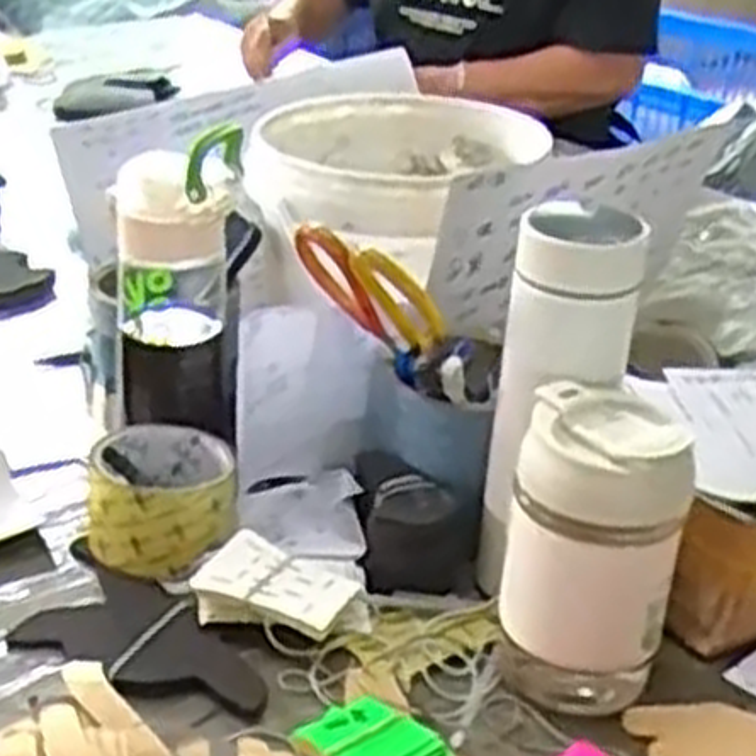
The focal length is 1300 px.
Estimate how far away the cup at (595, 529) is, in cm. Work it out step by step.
Endpoints: (624, 387), (558, 711)
True span ≈ 17.0 cm
Span in the image = sqrt((624 - 558)^2 + (711 - 387)^2) = 331 px
Distance from the camera = focal length * true span / span in the image = 1300 * 17.0 / 331 = 66.8 cm
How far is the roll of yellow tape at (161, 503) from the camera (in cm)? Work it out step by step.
Endpoints: (161, 424), (161, 581)
True span ≈ 9.6 cm
Span in the image = 581 - 424 = 157 px
Distance from the camera = focal length * true span / span in the image = 1300 * 9.6 / 157 = 79.5 cm
